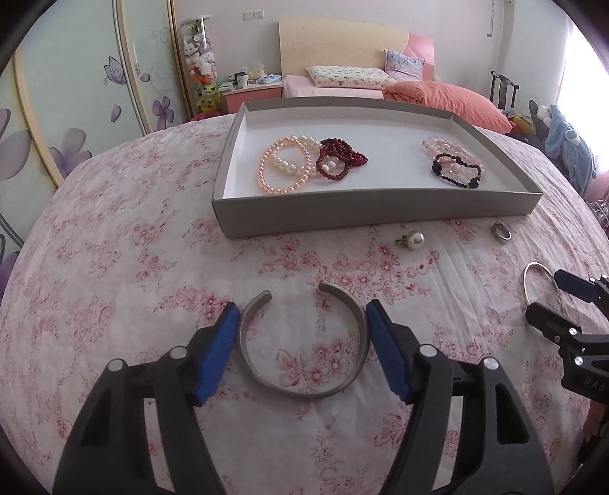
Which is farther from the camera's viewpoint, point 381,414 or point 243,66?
point 243,66

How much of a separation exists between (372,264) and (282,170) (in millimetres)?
113

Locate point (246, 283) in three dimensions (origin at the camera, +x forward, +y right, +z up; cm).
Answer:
(13.5, -3.4, -2.1)

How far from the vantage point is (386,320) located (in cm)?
9.5

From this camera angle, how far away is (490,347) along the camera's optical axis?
10.1cm

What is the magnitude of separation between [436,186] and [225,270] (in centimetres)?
19.7

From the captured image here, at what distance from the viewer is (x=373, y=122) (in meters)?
0.277

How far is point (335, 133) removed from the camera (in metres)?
0.252

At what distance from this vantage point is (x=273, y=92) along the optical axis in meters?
1.491

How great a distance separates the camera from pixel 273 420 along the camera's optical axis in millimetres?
88

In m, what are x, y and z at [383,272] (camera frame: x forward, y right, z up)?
(0.139, 0.050, -0.015)

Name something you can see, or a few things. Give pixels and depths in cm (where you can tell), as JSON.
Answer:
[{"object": "floral bedspread", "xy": [133, 266], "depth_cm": 14.2}, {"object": "flat grey open cuff bangle", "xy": [304, 344]}]

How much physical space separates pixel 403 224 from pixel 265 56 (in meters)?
2.126

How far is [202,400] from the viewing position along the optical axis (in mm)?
60

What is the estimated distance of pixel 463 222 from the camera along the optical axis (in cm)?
16.6

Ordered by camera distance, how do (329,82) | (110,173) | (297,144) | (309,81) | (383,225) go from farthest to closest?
(309,81), (329,82), (110,173), (297,144), (383,225)

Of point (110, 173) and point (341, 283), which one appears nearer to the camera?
point (341, 283)

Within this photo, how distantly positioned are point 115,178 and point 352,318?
1.069ft
